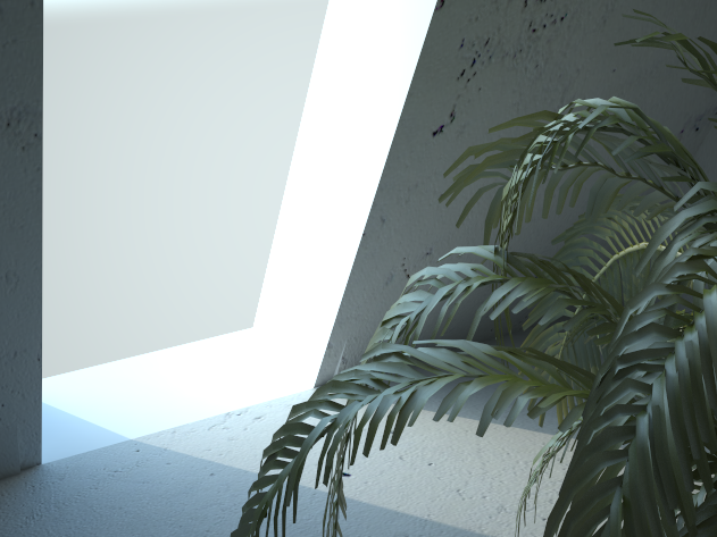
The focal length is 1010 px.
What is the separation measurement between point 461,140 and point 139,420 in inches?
39.8

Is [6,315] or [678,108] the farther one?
[678,108]

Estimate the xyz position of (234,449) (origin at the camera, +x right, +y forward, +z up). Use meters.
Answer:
(-0.27, 2.21, -0.39)

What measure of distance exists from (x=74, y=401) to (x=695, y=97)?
1631 mm

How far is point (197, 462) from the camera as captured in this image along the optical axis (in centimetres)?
216

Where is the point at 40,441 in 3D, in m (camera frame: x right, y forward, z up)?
(-0.67, 2.14, -0.36)

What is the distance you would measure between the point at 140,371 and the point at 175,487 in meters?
0.59

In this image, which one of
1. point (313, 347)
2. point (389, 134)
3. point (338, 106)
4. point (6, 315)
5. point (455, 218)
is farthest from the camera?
point (313, 347)

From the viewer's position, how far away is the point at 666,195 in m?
1.11

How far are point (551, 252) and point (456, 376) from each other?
5.40ft

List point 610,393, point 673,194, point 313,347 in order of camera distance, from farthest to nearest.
point 313,347
point 673,194
point 610,393

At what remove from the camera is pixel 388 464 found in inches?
81.5

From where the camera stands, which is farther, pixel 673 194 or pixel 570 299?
pixel 673 194

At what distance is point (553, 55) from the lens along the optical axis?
195cm

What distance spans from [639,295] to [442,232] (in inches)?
56.5

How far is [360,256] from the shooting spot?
7.11 feet

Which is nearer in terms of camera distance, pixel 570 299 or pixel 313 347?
pixel 570 299

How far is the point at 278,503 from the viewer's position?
0.94 meters

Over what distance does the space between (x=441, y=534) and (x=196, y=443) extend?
26.9 inches

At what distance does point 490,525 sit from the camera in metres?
1.81

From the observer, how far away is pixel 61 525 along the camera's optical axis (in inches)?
76.5

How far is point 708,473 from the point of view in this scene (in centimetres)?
84

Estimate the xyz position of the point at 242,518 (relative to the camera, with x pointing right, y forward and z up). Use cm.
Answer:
(-12, 103, -25)
